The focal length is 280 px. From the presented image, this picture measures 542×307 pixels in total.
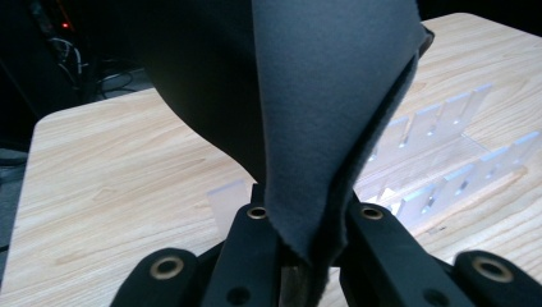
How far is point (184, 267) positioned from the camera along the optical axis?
6.0cm

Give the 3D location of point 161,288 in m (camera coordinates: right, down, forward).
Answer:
(-0.021, 0.026, 0.054)

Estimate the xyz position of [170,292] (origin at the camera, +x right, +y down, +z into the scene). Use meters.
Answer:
(-0.019, 0.026, 0.053)

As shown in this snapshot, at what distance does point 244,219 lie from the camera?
0.248ft

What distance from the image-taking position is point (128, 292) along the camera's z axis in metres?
0.053

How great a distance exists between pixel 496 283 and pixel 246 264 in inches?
1.97

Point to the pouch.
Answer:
(326,110)

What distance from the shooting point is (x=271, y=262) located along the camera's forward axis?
0.060 meters

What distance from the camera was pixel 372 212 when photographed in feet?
0.264

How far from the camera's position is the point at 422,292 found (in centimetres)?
5.2

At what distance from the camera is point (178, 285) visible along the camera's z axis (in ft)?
0.179

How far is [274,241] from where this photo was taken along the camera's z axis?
67 mm
